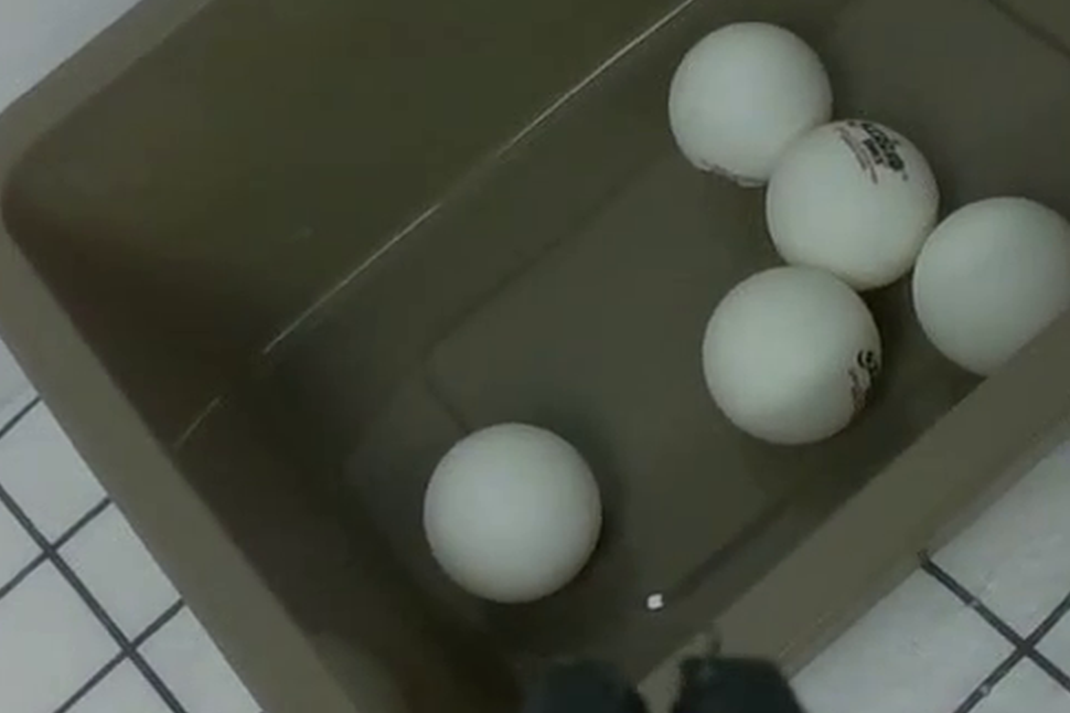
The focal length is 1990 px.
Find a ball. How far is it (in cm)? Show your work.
Location: (508, 488)
Opposite edges: (424, 513), (601, 513)
Span in the image = 601 - 424 = 177 px
Physical span: about 3.9 cm
Depth = focal length * physical span / span in the image = 1990 * 3.9 / 177 = 43.8 cm
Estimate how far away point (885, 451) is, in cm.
44.8
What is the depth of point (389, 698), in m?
0.375
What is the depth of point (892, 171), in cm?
44.8
